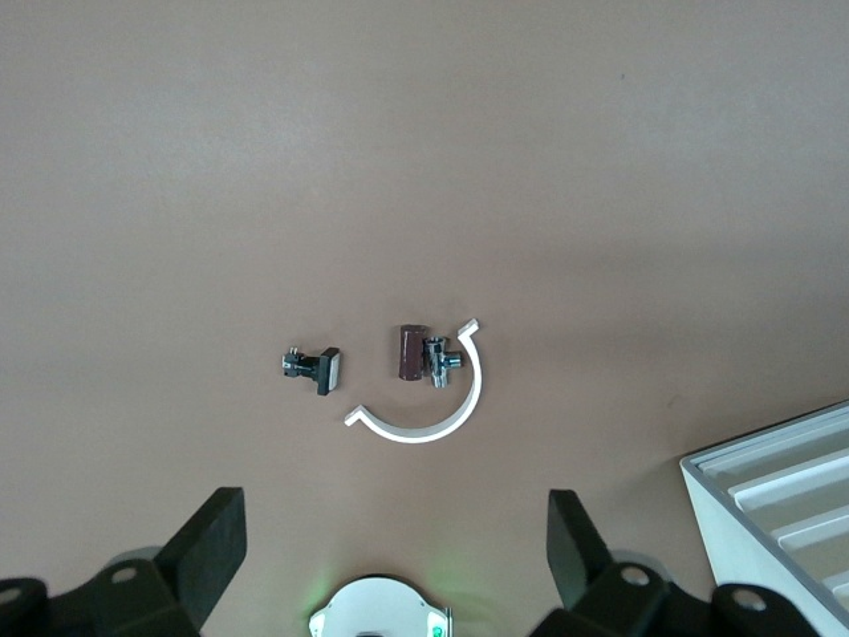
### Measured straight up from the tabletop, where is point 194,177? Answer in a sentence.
Its height is 0 millimeters.

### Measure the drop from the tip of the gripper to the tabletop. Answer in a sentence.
The drop is 444 millimeters.

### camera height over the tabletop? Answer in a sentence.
It's 587 millimeters up.

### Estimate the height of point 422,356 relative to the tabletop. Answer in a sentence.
It's 18 millimeters up.

